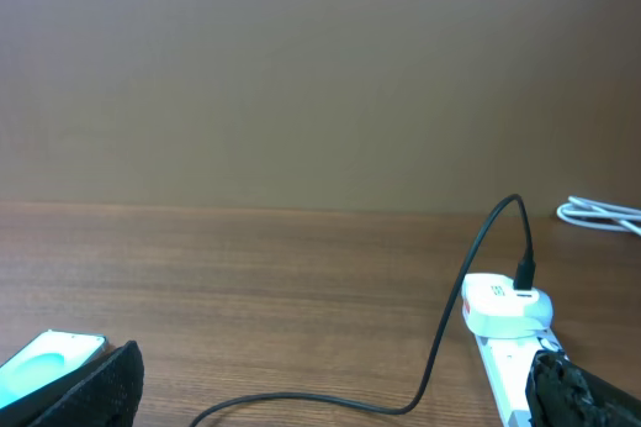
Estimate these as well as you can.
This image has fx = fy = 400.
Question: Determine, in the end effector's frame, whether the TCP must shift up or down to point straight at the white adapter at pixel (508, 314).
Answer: It's down.

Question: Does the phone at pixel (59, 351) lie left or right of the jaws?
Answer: I'd say left.

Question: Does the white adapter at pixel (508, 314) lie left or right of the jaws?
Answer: I'd say right.

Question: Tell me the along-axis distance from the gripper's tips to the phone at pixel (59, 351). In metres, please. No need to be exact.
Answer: 0.19 metres from the fingertips.

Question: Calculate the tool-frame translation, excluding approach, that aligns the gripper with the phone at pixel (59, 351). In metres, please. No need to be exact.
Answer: You'd move 0.24 metres to the left and 0.17 metres down.

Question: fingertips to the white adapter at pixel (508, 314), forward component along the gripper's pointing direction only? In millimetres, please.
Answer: It's 197 millimetres.

